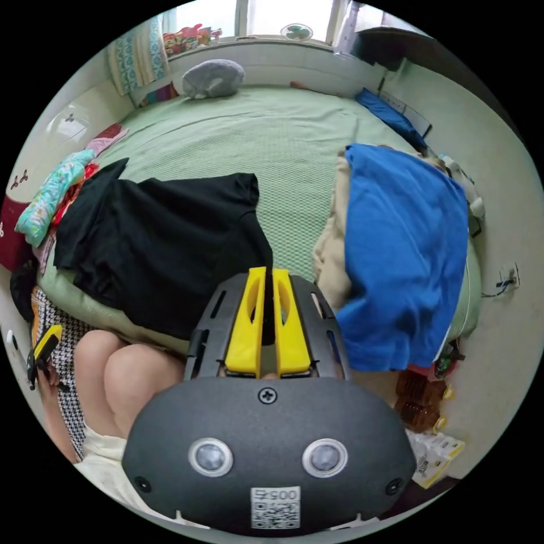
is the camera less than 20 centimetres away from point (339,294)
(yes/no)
yes
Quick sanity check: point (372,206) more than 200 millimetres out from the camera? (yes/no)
no
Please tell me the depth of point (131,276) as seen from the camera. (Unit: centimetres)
about 23.3 centimetres
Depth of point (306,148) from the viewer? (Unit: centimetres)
about 32.8 centimetres
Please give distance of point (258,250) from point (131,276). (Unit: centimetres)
about 25.9 centimetres
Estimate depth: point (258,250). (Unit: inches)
about 8.5 inches
